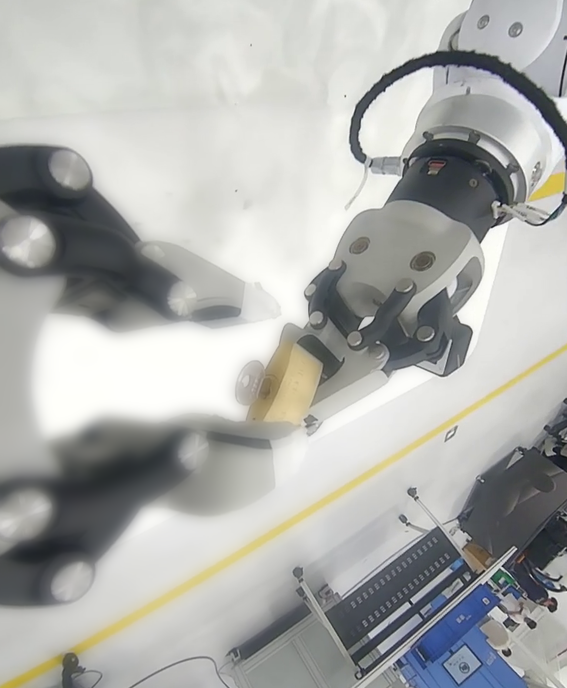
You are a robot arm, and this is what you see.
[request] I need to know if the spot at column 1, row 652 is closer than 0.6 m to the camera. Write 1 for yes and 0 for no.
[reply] 0
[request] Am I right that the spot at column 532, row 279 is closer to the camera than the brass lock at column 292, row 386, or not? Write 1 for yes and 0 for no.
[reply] 0
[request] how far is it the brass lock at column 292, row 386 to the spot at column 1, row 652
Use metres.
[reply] 2.139
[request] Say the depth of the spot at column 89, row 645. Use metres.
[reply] 1.660
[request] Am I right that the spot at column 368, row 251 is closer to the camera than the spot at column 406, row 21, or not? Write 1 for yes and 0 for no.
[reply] 1
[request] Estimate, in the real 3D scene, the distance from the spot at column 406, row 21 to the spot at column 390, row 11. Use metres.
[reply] 0.022
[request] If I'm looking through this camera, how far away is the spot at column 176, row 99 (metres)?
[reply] 0.271
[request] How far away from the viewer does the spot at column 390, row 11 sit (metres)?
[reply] 0.331
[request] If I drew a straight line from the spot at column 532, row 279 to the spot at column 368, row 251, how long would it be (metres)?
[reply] 2.788
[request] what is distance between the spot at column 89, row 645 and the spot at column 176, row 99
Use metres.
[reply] 2.362
